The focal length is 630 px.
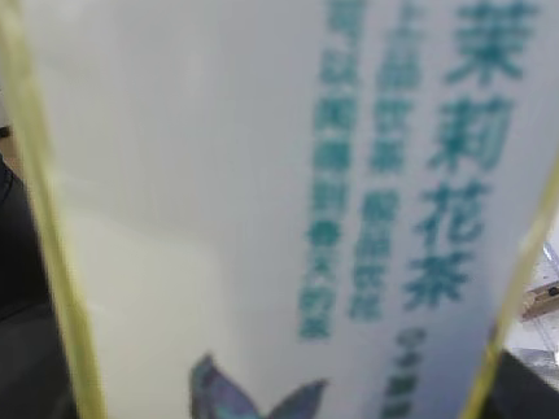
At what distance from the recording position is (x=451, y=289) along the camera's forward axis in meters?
0.06

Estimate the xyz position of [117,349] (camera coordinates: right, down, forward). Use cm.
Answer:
(-1.6, 1.4, 6.4)

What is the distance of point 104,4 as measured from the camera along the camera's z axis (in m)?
0.04

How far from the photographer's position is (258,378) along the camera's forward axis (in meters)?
0.06

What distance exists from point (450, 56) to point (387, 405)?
0.123ft

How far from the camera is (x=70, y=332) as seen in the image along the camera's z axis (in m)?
0.07

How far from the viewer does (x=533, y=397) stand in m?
0.08

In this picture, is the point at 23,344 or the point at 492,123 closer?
the point at 492,123

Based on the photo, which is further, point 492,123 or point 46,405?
point 46,405

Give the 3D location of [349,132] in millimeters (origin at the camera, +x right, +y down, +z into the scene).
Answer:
(5, -6, 46)

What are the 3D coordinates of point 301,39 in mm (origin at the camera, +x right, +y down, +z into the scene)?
(2, -12, 43)

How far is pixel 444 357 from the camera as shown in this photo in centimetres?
6.4

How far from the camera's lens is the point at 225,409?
0.07 m

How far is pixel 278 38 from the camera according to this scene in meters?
0.04

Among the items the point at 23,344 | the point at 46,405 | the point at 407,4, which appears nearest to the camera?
the point at 407,4

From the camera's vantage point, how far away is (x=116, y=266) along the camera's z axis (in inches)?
2.23

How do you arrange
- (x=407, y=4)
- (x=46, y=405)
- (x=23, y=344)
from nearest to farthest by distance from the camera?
(x=407, y=4), (x=46, y=405), (x=23, y=344)

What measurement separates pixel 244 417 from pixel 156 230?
24 mm

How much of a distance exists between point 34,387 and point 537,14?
0.07 m

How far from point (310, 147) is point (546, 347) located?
0.37m

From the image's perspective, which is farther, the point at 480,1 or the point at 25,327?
the point at 25,327
